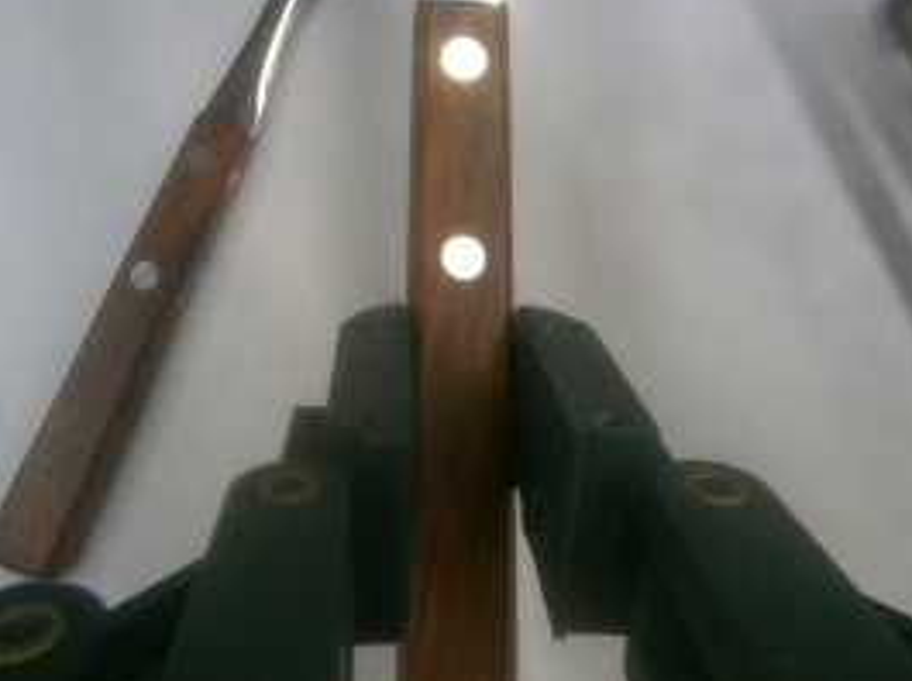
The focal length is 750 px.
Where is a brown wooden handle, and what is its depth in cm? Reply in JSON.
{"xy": [60, 486], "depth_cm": 14.2}
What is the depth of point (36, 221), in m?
0.164
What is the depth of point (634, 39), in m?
0.166
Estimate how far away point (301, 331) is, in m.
0.156
